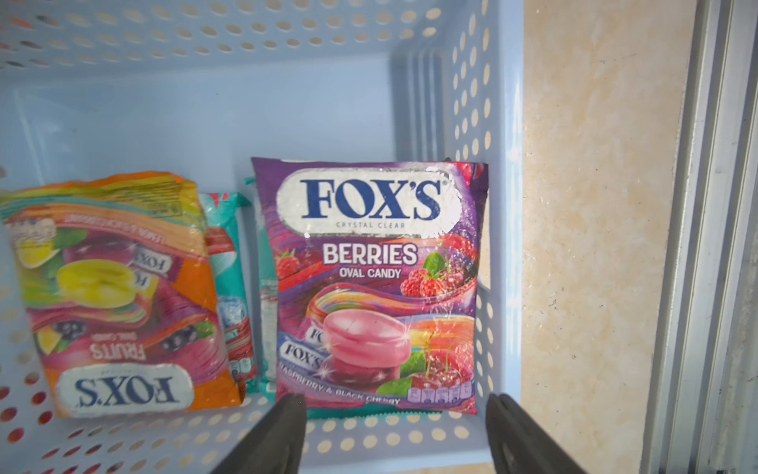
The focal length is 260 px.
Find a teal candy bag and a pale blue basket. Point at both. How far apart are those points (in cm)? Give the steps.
Teal candy bag: pixel (219, 204), depth ~ 17.8 cm
Pale blue basket: pixel (190, 86), depth ~ 18.4 cm
Difference across the image ~ 8.1 cm
Depth difference = 18.4 - 17.8 = 0.6 cm
Total distance = sqrt(difference across the image**2 + depth difference**2) = sqrt(8.1**2 + 0.6**2) = 8.1 cm
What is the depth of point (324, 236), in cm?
14.4
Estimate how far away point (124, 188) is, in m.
0.159
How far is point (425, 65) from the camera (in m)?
0.188
